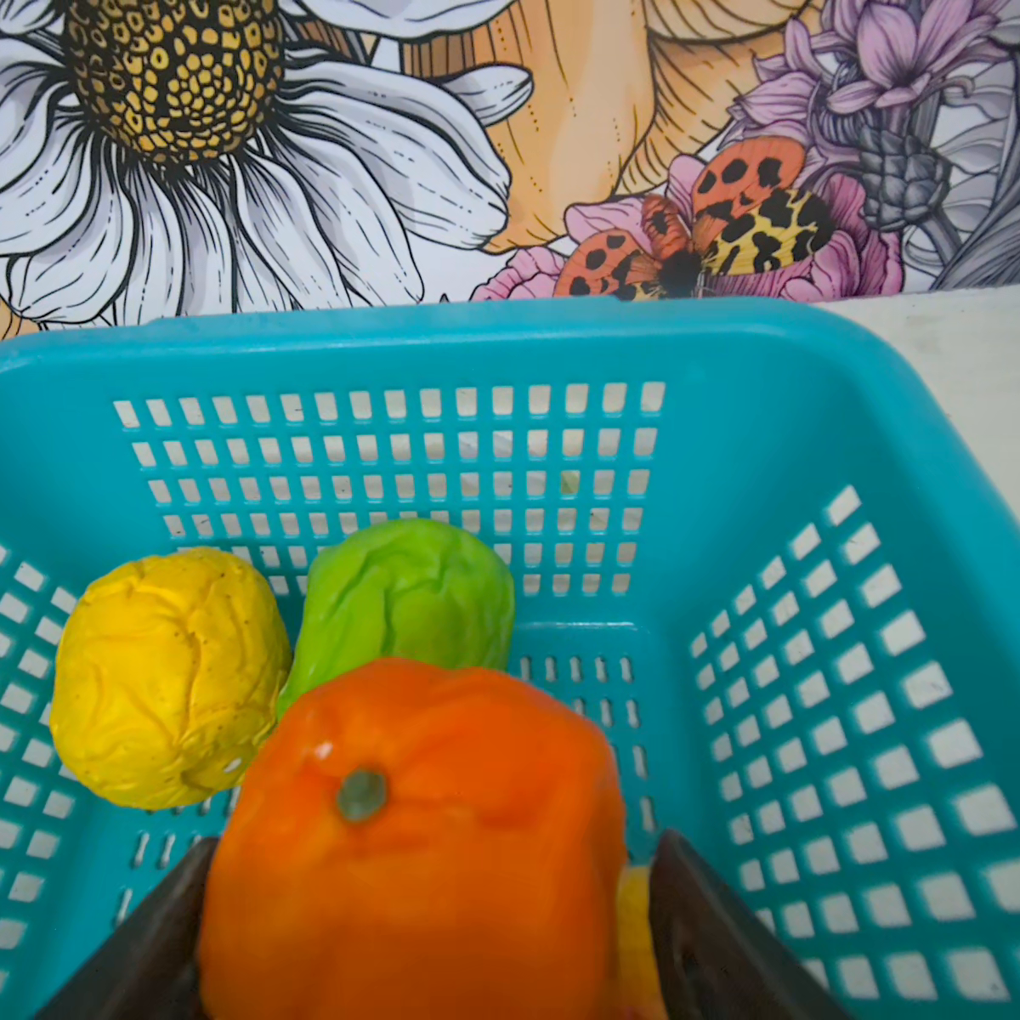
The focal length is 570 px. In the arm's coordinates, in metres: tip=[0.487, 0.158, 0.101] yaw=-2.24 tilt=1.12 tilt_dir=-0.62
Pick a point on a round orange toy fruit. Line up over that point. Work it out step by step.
Round orange toy fruit: at (418, 862)
Spot straight below the gripper: (432, 867)
Offset right in the image ≈ 0.001 m
Offset up in the image ≈ -0.004 m
Image right, in the arm's axes = (cos(yaw), sin(yaw)) = (cos(-2.24), sin(-2.24)) = (-0.620, -0.784)
Image up, in the arm's axes = (-sin(yaw), cos(yaw)) = (0.784, -0.620)
Move = offset right · image right + offset up · image up = 0.001 · (-0.620, -0.784) + (-0.004) · (0.784, -0.620) = (-0.004, 0.002) m
New position = tip + move = (0.487, 0.158) + (-0.004, 0.002) = (0.483, 0.160) m
Distance to move = √((-0.004)² + 0.002²) = 0.004 m
Lined up before moving (within 0.02 m)? 0.004 < 0.02, so yes
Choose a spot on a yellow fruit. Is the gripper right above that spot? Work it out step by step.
Yellow fruit: at (175, 646)
Spot straight below the gripper: (432, 867)
Offset right in the image ≈ -0.071 m
Offset up in the image ≈ 0.054 m
Image right, in the arm's axes = (cos(yaw), sin(yaw)) = (cos(-2.24), sin(-2.24)) = (-0.620, -0.784)
Image up, in the arm's axes = (-sin(yaw), cos(yaw)) = (0.784, -0.620)
Move = offset right · image right + offset up · image up = -0.071 · (-0.620, -0.784) + 0.054 · (0.784, -0.620) = (0.086, 0.022) m
New position = tip + move = (0.487, 0.158) + (0.086, 0.022) = (0.573, 0.180) m
Distance to move = √(0.086² + 0.022²) = 0.089 m
Lined up (within 0.02 m)? 0.089 ≥ 0.02, so no
